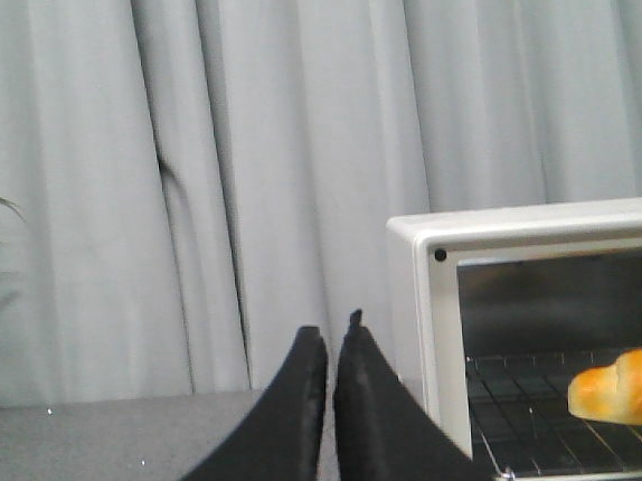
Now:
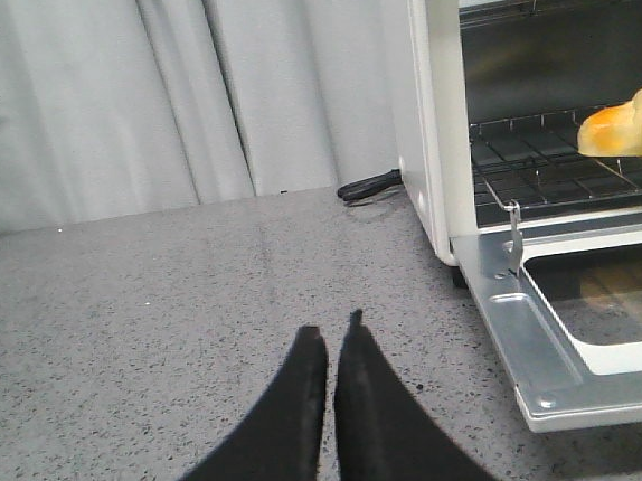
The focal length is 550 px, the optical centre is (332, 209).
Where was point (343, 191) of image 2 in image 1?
hidden
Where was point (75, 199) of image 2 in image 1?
[69, 376]
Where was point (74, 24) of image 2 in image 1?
[104, 211]
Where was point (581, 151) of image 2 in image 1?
[571, 411]
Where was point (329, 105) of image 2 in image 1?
[331, 301]
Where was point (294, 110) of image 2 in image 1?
[298, 304]
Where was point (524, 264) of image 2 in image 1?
out of view
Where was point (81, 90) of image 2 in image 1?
[97, 270]
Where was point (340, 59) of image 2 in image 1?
[345, 260]
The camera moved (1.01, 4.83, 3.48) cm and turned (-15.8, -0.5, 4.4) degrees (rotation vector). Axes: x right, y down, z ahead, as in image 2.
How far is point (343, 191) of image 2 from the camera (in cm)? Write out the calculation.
In image 1: hidden, so can't triangulate
Depth by eye ≈ 60.6 cm
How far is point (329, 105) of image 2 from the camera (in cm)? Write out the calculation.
In image 1: (331, 301)
Lens distortion: small
Corrected for the turn = (331, 301) rotated by (15.8, 0.5, -4.4) degrees = (337, 148)
Shift in y = 148 - 105 = 43 px
Pixels from centre = 148 - 209 = -61 px
Depth = (focal length × move down - pixels from centre × move ahead) / shift = (550 × 4.83 - (-61) × 3.48) / 43 = (2656.5 - (-212.28)) / 43 = 2868.78 / 43 = 66.7 cm
